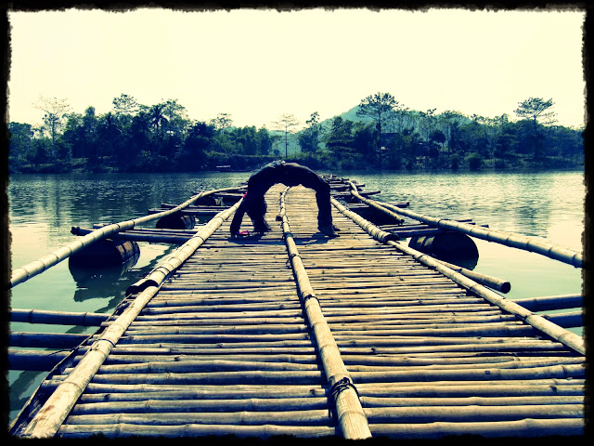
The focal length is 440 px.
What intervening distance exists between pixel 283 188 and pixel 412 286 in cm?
1521

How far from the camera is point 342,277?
5.21 metres

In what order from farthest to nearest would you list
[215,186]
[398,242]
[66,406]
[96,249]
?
[215,186], [96,249], [398,242], [66,406]

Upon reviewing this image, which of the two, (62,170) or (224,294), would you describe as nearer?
(224,294)

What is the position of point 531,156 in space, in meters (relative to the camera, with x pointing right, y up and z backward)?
(34.17, 9.68, -63.50)

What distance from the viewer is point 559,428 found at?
2340 millimetres

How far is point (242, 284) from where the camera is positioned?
191 inches

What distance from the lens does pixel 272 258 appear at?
6.13m

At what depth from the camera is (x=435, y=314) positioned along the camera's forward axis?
400 centimetres

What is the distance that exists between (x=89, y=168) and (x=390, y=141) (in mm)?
45828

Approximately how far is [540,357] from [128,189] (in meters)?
32.4

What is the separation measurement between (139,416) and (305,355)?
1226 millimetres

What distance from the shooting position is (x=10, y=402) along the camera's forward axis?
4301mm

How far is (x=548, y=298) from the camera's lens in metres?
4.76

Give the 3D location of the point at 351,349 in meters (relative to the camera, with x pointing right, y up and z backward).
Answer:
(0.41, -0.95, -3.25)

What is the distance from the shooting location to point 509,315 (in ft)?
12.8

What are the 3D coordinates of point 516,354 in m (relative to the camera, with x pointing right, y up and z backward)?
(1.61, -0.96, -3.20)

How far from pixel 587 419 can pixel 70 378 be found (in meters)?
3.01

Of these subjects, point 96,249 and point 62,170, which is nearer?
point 96,249

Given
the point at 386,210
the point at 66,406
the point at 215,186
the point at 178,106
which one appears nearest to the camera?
the point at 66,406

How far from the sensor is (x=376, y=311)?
4.05m

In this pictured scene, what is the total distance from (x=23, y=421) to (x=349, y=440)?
202cm

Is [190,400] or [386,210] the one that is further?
[386,210]
